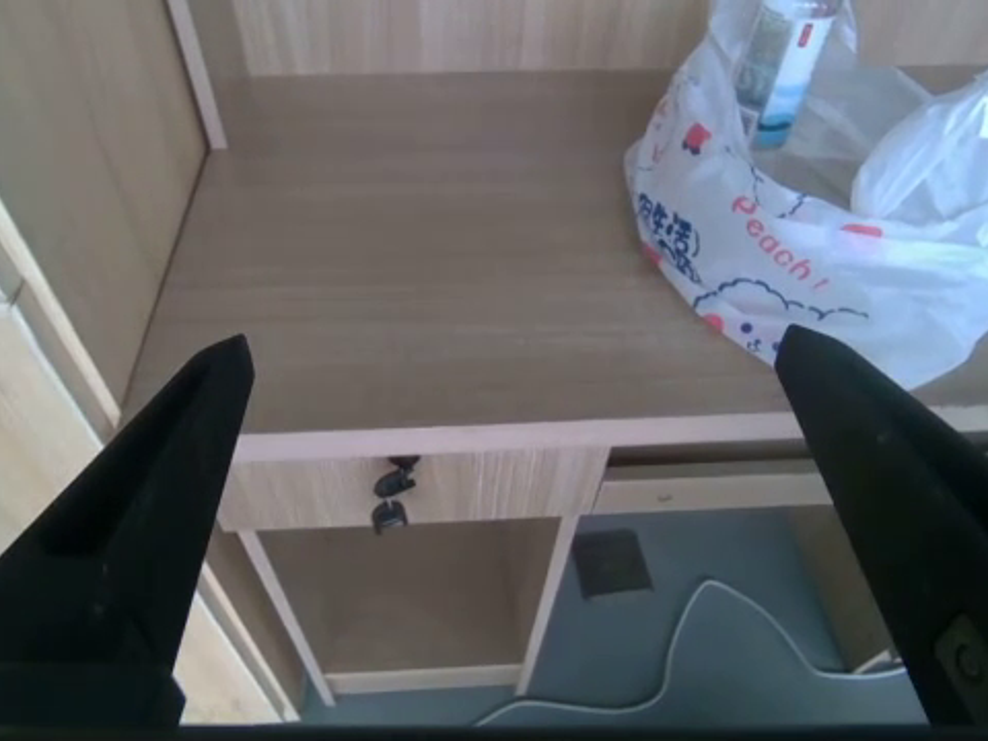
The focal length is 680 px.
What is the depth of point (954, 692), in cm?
8.1
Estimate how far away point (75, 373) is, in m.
0.391
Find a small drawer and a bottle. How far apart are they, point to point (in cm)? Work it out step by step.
Small drawer: pixel (505, 484), depth ≈ 50.1 cm
Bottle: pixel (789, 54), depth ≈ 49.3 cm
Offset in the image plane ≈ 37.9 cm
Depth offset = 50.1 - 49.3 = 0.8 cm
Distance = √(offset in the image plane² + depth offset²) = √(37.9² + 0.8²) = 37.9 cm
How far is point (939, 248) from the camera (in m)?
0.382
